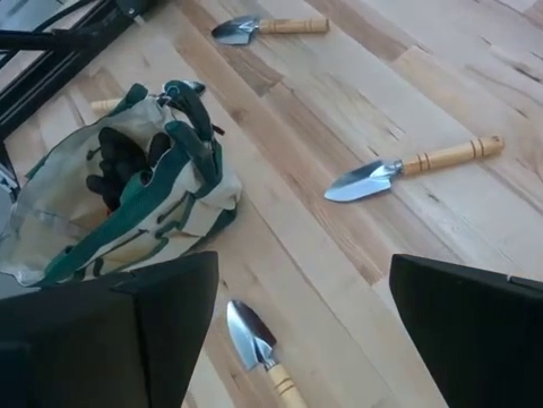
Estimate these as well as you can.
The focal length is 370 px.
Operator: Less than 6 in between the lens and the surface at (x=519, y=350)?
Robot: yes
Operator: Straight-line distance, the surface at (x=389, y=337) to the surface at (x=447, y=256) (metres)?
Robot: 0.091 m
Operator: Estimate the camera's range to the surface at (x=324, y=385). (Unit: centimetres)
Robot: 33.7 cm
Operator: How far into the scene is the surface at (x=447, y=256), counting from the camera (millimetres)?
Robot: 339 mm
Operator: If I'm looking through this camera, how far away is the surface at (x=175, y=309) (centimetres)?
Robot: 7.7 cm
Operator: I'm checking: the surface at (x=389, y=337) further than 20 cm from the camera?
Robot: yes
